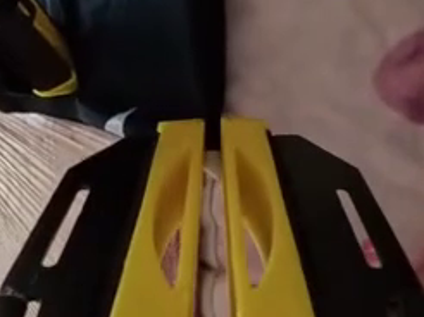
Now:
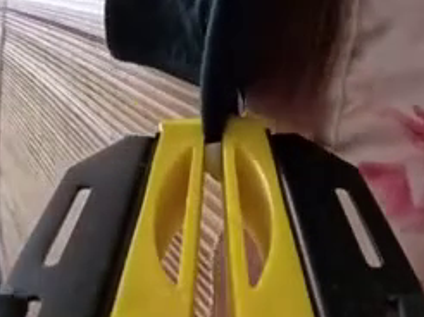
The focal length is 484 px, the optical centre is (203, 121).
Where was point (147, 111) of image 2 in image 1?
hidden
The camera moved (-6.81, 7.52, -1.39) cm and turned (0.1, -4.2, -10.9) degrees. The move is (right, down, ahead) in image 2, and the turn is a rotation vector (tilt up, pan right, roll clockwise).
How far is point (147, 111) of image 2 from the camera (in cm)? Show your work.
Match in image 1: hidden, so can't triangulate
Depth ≈ 48.7 cm
